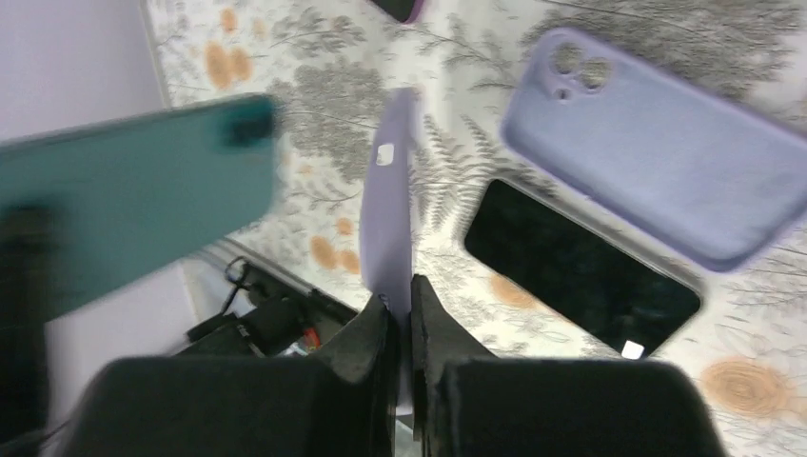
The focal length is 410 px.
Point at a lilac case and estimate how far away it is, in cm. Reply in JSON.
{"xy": [681, 161], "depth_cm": 21.1}
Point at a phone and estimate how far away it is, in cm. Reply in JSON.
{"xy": [629, 304], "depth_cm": 25.3}
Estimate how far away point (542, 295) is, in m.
0.29
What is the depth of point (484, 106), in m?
0.27
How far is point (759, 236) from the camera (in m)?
0.20
